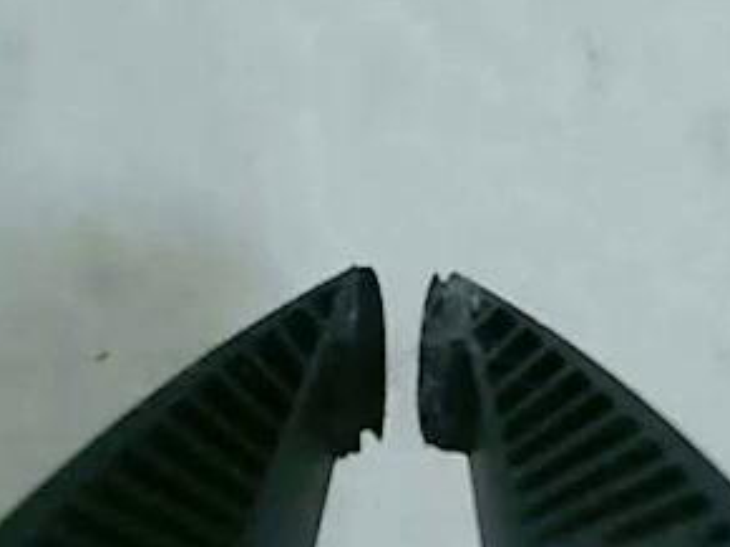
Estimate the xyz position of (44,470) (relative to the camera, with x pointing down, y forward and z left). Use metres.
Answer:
(0.023, 0.142, 0.038)

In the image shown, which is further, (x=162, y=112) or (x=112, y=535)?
(x=162, y=112)

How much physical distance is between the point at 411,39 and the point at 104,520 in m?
0.09

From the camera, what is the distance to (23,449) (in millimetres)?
141

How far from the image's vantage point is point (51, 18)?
14.4 centimetres

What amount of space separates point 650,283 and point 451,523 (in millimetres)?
45

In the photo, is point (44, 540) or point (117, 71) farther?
point (117, 71)

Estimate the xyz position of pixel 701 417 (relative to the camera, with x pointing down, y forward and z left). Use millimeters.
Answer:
(21, 167, -49)

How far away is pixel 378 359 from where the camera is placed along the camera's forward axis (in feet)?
0.42

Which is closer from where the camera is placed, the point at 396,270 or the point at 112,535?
the point at 112,535

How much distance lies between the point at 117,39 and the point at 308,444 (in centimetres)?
6.3

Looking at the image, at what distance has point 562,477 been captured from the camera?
0.10m

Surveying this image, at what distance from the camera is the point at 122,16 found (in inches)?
5.77

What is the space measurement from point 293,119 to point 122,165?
2.3cm

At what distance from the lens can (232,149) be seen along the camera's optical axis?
150mm

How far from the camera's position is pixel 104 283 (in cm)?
14.5

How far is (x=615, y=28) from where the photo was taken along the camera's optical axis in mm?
166

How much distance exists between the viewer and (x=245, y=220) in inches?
5.90

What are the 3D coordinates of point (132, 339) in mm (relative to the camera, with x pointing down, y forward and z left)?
(8, 145, 29)

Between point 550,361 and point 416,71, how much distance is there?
58 millimetres
